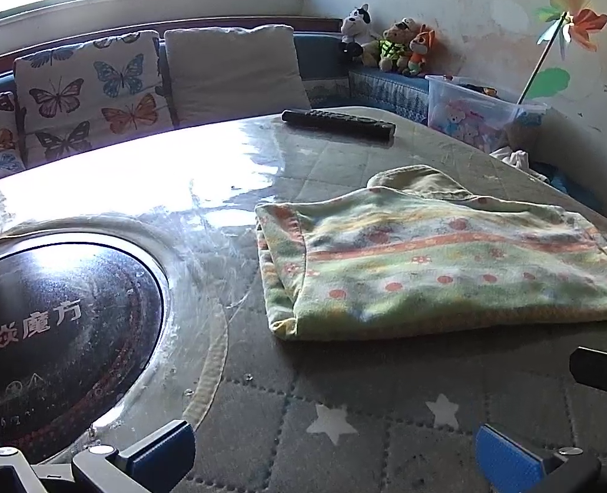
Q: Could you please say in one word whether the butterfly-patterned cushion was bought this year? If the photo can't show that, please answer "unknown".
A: Unknown
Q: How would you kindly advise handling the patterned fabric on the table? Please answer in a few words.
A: Grip gently, keeping the folds neat
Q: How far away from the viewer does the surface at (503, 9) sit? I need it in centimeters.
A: 151.8 cm
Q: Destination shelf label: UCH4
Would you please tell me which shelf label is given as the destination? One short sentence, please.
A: The destination shelf label is UCH4.
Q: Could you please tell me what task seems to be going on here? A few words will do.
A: Folding a garment
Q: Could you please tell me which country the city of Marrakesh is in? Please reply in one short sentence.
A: Marrakesh is in Morocco.
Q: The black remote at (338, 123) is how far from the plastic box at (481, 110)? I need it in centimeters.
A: 109.3 cm
